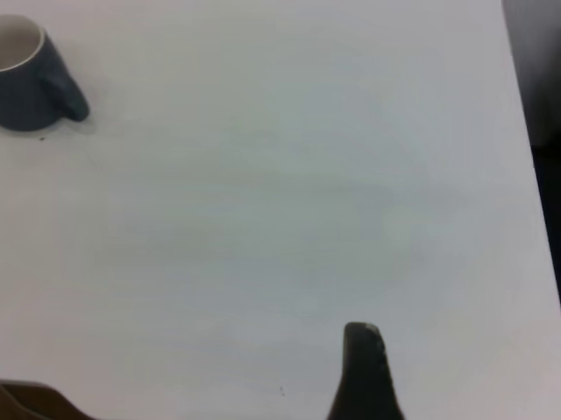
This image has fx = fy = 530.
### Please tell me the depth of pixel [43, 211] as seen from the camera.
Estimated at 0.511 m.

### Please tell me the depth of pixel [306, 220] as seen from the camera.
Estimated at 0.517 m.

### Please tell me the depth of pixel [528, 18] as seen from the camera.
Estimated at 0.870 m.

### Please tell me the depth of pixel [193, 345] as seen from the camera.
Estimated at 0.457 m.

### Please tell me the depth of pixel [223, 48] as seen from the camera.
Estimated at 0.616 m.

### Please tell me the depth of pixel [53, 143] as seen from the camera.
Estimated at 0.548 m.

